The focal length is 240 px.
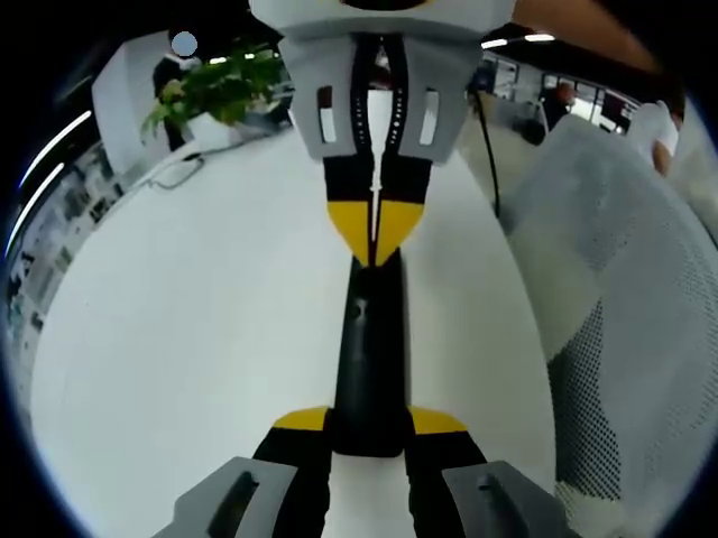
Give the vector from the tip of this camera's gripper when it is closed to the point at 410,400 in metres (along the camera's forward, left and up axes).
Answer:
(0.002, -0.025, -0.014)

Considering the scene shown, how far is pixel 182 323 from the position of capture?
15.7 centimetres

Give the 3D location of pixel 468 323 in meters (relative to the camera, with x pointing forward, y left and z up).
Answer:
(0.154, -0.067, -0.023)

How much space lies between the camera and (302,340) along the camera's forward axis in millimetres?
150

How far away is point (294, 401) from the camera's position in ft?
0.41

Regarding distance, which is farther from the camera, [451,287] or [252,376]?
[451,287]

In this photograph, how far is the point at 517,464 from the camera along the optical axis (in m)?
0.09

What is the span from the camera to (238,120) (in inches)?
15.32

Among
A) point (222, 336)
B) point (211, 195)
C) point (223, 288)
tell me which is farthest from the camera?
point (211, 195)

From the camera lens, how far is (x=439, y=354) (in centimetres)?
14.2

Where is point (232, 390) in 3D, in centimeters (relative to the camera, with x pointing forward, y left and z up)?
(12.7, 9.2, -6.7)

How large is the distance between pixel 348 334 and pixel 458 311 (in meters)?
0.08

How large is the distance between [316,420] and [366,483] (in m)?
0.06

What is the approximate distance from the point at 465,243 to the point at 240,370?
8.20 inches

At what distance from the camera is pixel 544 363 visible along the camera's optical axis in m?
0.13

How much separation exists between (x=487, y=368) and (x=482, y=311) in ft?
0.14

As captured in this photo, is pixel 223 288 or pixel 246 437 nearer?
pixel 246 437

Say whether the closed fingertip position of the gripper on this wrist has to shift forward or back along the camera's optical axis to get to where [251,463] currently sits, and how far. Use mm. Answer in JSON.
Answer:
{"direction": "back", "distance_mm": 71}

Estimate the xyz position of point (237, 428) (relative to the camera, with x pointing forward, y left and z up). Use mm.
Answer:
(112, 84, -87)

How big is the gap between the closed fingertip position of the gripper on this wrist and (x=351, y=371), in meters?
0.01

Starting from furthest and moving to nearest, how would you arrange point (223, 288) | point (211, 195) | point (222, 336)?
point (211, 195)
point (223, 288)
point (222, 336)

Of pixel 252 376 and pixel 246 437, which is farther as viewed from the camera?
pixel 252 376

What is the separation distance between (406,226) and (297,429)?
10.5 cm

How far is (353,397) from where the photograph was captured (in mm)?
115

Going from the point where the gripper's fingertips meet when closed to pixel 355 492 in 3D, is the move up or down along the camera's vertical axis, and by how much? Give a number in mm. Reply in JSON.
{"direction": "down", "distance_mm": 59}

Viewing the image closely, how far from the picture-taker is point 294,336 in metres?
0.15

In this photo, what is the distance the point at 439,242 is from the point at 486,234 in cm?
5.4
